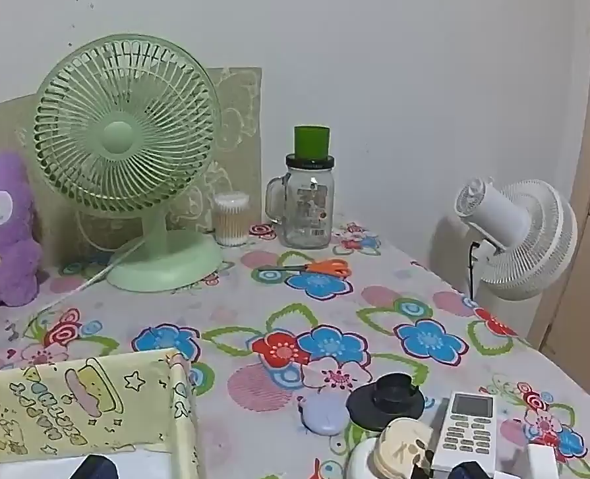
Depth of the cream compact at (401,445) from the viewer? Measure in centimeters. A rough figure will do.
Approximately 25cm
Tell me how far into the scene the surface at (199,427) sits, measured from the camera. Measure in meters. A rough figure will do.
Approximately 0.30m
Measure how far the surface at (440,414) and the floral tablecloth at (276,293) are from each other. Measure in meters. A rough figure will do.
Approximately 0.25m
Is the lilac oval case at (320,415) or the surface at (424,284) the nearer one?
The lilac oval case at (320,415)
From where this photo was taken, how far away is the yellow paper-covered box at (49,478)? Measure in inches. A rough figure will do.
Approximately 9in
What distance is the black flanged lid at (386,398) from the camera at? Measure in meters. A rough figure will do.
Approximately 0.31m
